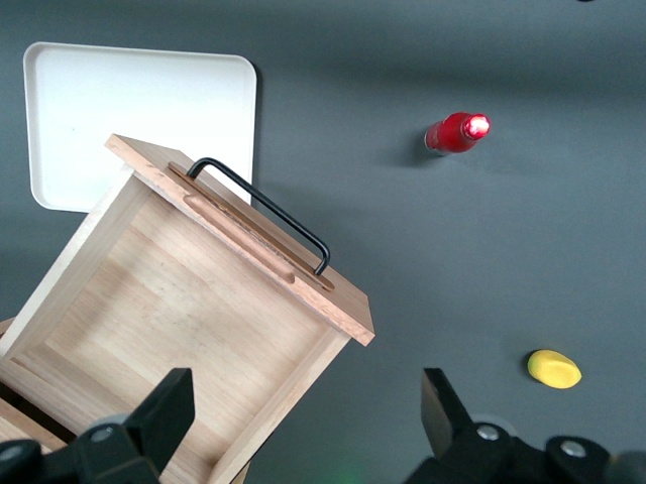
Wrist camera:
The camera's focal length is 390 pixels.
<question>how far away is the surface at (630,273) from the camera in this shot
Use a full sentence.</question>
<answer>The camera sees the surface at (630,273) at a depth of 64.0 centimetres.</answer>
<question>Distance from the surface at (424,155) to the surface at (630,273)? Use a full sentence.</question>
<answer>The actual distance between the surface at (630,273) and the surface at (424,155) is close to 39.7 centimetres.</answer>
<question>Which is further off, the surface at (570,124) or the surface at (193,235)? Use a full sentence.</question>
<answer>In terms of distance to the camera, between the surface at (570,124) and the surface at (193,235) the larger belongs to the surface at (570,124).</answer>
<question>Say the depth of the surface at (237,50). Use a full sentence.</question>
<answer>The z-distance from the camera to the surface at (237,50) is 61.2 centimetres.</answer>
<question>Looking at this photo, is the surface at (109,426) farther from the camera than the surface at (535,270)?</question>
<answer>No.</answer>
